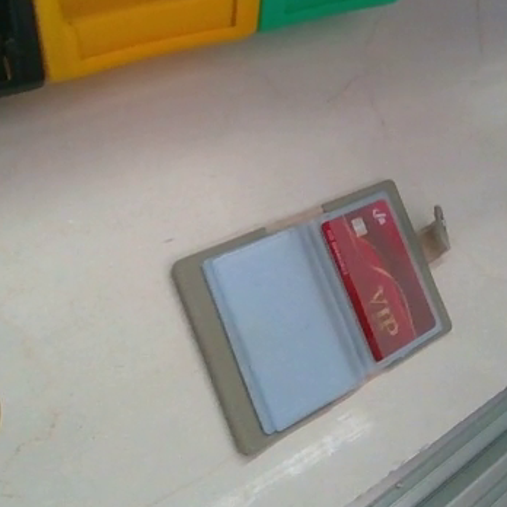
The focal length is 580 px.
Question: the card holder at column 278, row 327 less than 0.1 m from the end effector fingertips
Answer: No

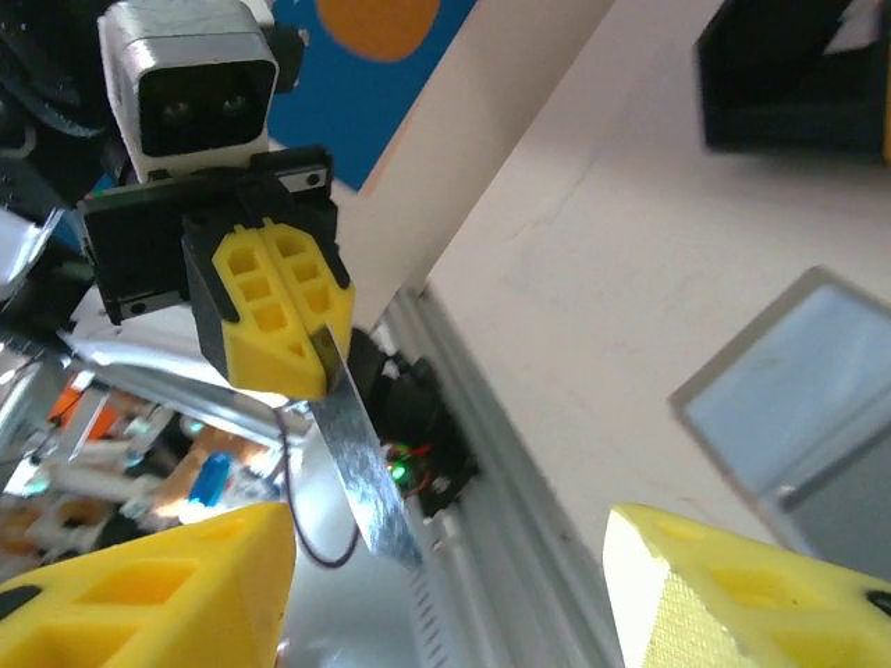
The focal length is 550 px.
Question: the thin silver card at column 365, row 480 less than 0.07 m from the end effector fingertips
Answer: No

